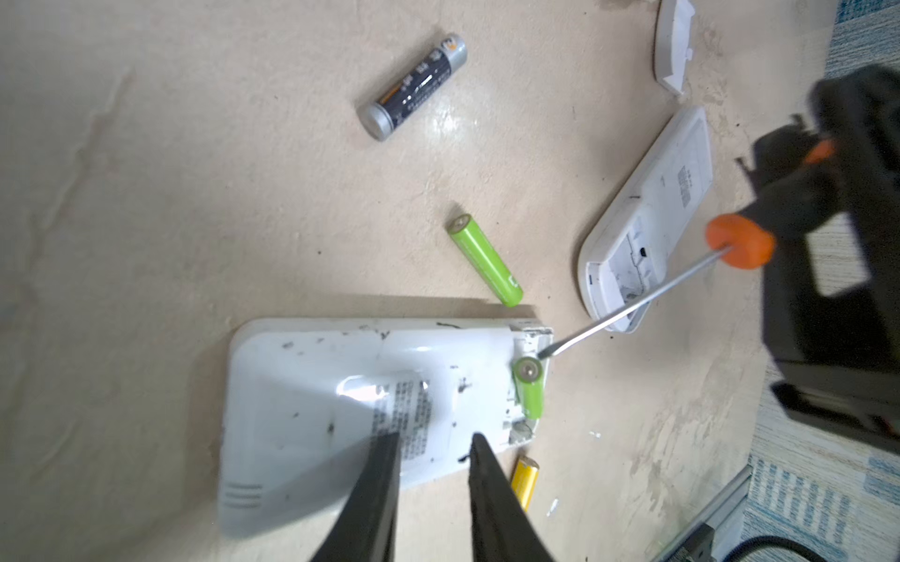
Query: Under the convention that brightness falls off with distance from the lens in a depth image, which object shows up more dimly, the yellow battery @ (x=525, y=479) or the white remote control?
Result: the yellow battery
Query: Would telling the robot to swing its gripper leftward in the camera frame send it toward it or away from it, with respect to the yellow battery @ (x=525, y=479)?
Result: away from it
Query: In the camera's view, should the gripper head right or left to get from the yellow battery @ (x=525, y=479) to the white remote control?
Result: left
